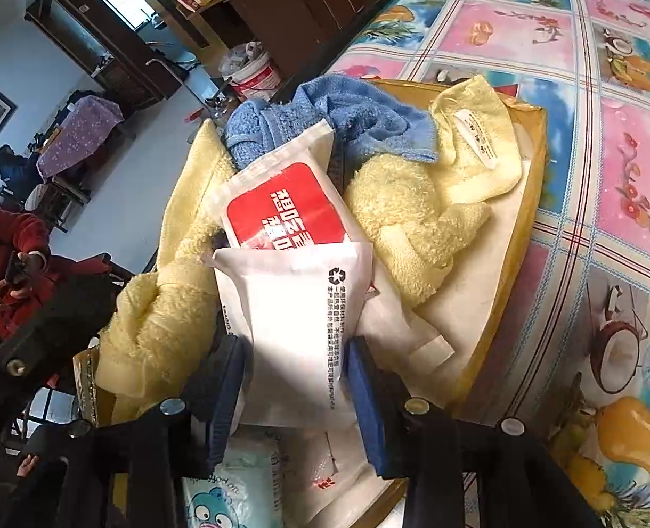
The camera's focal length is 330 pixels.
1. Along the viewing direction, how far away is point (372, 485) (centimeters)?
Estimated at 11.4 centimeters.
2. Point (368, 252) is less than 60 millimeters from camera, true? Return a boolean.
False
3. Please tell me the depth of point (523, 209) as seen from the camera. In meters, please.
The camera is 0.114 meters from point (523, 209).
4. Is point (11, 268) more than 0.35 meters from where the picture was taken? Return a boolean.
True
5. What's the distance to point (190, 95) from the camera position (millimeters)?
About 2615 millimeters.
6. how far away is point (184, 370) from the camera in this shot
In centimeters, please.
12.7 centimeters.
